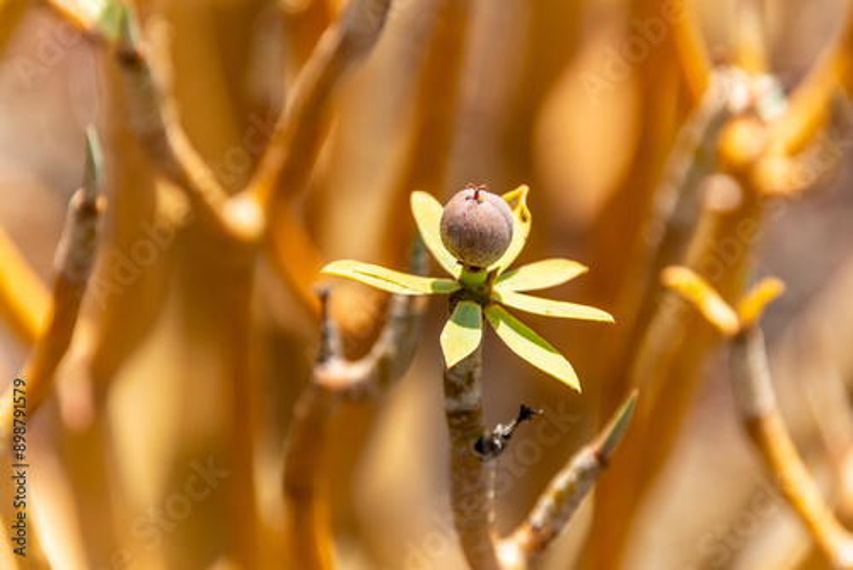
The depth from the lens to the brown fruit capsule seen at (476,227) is 0.199 metres.
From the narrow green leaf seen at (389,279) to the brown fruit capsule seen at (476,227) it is 0.015 metres.
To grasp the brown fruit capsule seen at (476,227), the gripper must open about 0.009 metres.
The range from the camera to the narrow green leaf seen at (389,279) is 0.206 metres.
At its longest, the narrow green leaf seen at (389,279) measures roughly 0.018 metres.
